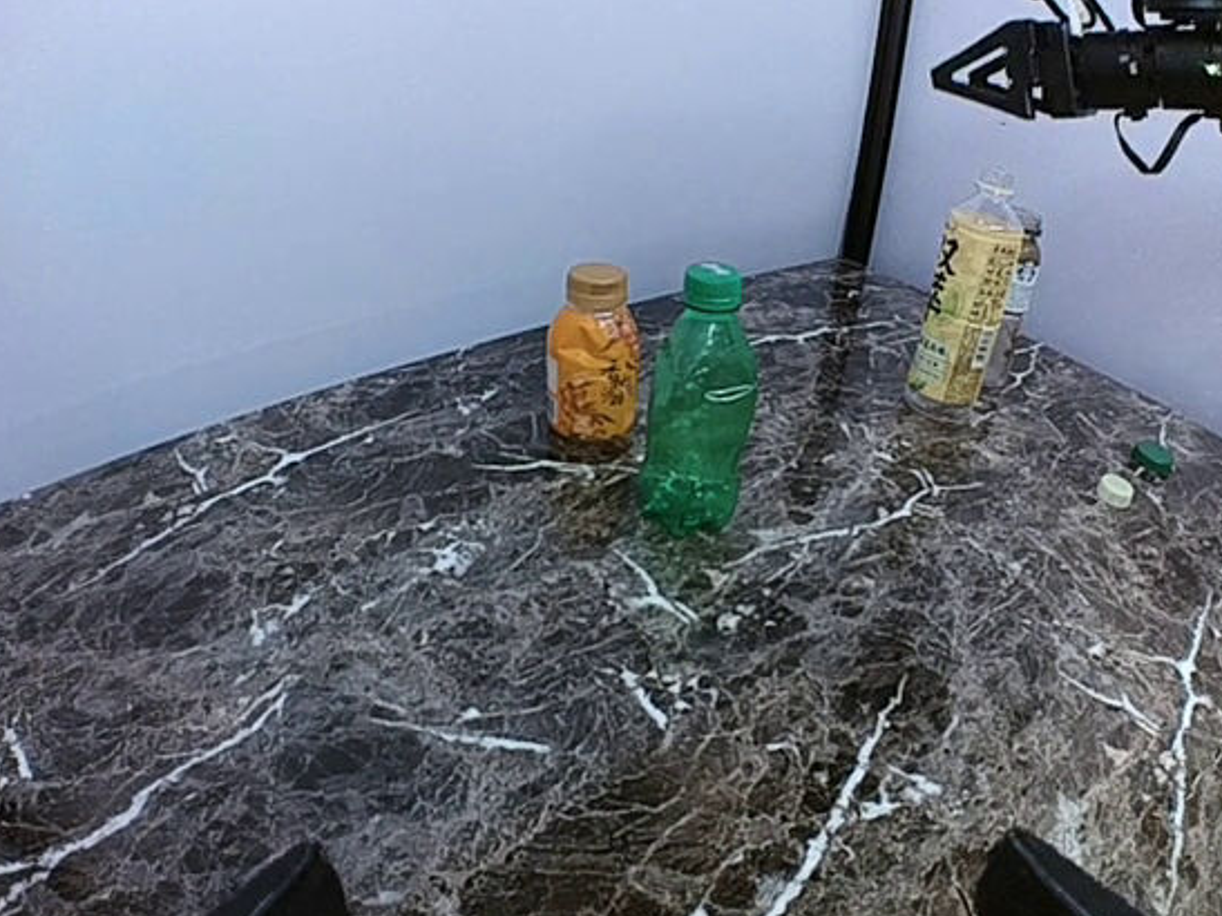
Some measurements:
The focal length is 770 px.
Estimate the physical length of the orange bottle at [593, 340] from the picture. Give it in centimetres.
13.1 centimetres.

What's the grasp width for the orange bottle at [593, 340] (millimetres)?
60 millimetres.

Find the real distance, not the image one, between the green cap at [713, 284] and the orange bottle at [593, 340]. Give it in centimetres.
13.4 centimetres.

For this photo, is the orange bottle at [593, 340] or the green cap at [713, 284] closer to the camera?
The green cap.

